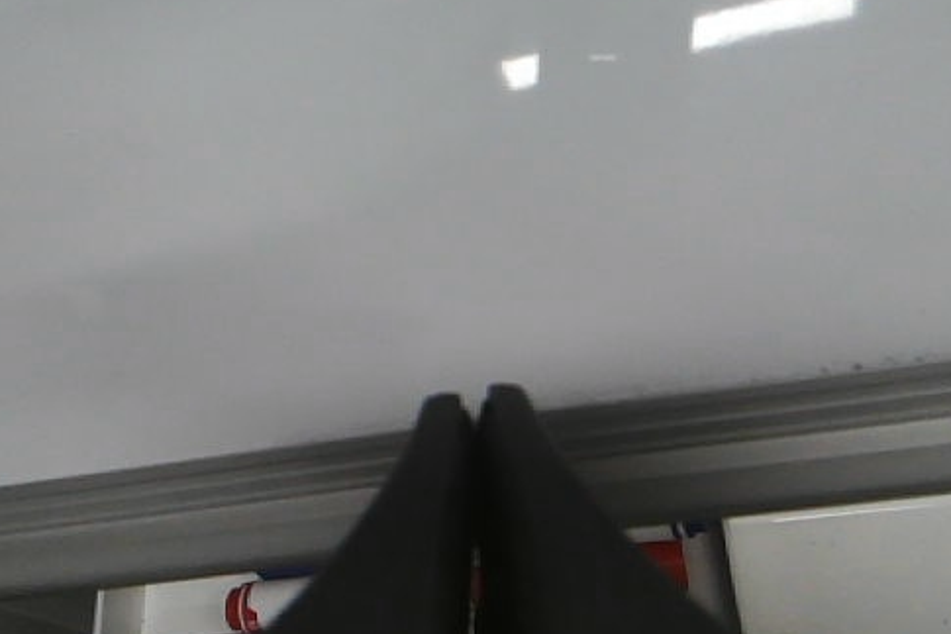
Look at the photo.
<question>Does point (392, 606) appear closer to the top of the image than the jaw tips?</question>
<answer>No</answer>
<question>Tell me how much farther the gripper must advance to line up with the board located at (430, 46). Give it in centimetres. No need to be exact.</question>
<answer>5 centimetres</answer>
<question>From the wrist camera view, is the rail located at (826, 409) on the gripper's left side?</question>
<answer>No</answer>
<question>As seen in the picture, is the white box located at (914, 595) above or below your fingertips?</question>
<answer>Below</answer>
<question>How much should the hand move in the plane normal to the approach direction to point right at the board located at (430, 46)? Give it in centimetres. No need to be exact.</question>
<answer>Left 1 centimetre, up 4 centimetres</answer>
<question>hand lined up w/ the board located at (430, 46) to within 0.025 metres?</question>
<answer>No</answer>
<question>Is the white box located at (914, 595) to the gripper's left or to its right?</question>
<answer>Right</answer>
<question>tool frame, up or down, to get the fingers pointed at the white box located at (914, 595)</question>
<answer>Down</answer>
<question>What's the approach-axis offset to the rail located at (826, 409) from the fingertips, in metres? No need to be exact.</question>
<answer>0.03 metres</answer>
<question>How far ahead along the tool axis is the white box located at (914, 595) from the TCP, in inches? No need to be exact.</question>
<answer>5 inches</answer>
